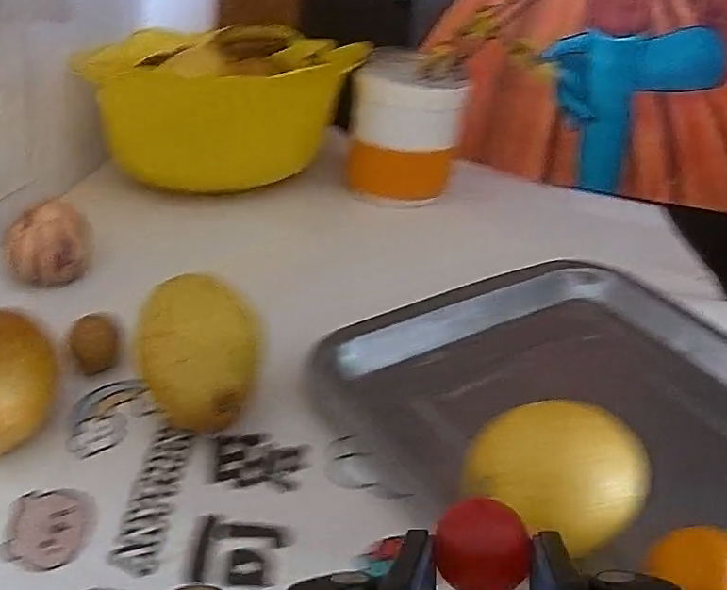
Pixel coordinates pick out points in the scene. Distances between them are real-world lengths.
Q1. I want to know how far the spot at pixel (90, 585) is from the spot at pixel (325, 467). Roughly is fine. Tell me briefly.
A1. About 4 in apart.

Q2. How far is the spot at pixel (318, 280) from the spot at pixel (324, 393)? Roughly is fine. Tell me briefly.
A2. Close to 5 in.

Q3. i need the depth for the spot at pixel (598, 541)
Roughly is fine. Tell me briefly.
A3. I'd say 8 in.

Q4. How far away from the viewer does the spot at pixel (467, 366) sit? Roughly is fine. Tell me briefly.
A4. Around 13 in.

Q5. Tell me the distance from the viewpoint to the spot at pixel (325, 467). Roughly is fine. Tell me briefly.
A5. Maybe 10 in.

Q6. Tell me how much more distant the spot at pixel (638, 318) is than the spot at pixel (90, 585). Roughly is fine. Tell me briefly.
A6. Looks like 6 in.

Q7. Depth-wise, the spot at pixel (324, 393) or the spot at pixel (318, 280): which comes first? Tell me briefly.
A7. Should be the spot at pixel (324, 393).

